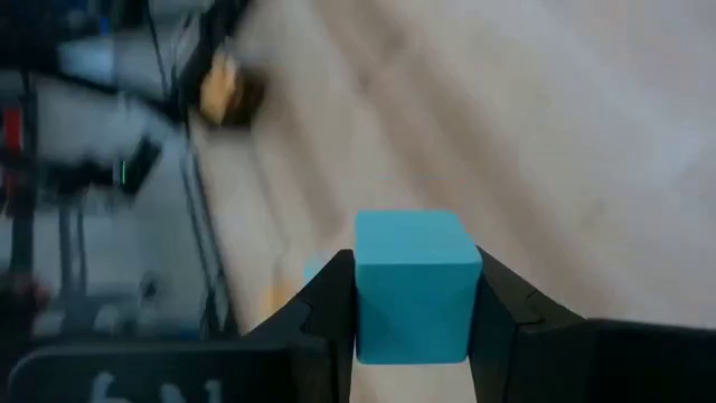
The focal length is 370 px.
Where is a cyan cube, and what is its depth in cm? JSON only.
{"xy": [414, 284], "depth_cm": 8.2}
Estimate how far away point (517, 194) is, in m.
0.28
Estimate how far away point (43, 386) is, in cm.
3.6
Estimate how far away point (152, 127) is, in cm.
61.8
